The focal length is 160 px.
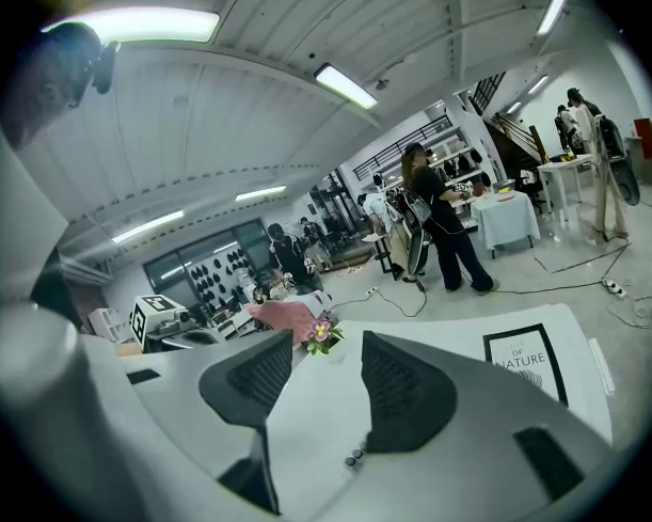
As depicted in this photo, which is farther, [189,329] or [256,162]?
[256,162]

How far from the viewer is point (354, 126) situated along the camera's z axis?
2.757 m

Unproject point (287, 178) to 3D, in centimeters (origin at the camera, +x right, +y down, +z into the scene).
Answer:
(-98.9, -208.0, 374.5)

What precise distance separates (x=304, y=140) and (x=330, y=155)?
132.3cm

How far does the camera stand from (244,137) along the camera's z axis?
1826 mm

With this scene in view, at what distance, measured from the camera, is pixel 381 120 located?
2754 mm

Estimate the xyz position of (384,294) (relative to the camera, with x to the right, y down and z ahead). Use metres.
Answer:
(0.857, 0.491, 2.253)

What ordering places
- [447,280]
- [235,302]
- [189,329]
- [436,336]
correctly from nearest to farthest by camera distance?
[189,329] < [436,336] < [447,280] < [235,302]

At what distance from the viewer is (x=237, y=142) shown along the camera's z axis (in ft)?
6.059

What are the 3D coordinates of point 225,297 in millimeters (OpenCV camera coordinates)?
(-2721, 1003, 3953)

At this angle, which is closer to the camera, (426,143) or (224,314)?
(426,143)

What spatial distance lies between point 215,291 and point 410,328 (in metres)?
4.675

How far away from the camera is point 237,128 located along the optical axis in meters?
1.593

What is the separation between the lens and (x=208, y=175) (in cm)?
216.8

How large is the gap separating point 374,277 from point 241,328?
3.378 m

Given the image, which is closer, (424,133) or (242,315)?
(242,315)

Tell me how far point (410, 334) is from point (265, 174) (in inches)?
147.37

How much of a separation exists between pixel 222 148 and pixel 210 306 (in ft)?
12.030

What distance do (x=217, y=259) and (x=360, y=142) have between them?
4.826 m

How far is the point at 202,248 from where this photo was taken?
3.749 meters

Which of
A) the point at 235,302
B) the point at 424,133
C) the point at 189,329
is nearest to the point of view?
the point at 189,329

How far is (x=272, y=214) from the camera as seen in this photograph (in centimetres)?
487.4

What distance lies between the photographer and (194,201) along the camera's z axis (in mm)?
2568
